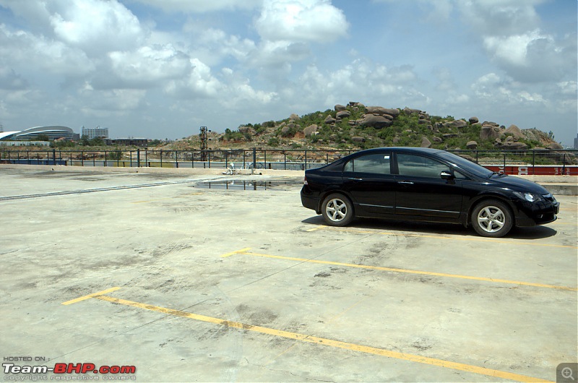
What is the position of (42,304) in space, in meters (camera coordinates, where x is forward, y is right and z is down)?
(5.76, -2.74, 1.26)

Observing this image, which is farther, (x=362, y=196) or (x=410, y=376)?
(x=362, y=196)

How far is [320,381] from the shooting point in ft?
12.6

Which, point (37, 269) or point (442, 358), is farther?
point (37, 269)

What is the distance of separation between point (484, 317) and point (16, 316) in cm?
480

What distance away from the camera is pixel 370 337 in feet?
15.5

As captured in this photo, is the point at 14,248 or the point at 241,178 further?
the point at 241,178

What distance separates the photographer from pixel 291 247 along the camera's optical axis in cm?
887

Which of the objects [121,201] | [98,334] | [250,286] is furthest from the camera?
[121,201]

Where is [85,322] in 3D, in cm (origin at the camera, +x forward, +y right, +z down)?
(516, -203, 131)

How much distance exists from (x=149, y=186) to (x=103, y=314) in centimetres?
1603

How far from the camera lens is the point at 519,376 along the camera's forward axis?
395 centimetres

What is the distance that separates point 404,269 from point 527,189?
11.9 ft

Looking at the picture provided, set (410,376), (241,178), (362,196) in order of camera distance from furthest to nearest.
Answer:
(241,178) → (362,196) → (410,376)

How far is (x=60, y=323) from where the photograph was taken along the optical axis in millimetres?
5129

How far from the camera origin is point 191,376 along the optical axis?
396cm

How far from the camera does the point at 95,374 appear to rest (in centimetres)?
403

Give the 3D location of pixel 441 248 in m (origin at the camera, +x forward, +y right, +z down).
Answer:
(8.67, 2.56, 0.96)

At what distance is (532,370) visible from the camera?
405 cm

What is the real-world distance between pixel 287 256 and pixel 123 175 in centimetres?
2297

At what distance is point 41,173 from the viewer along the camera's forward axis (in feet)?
105

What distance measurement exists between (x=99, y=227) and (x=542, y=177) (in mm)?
17492

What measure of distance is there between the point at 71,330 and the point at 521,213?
771 centimetres
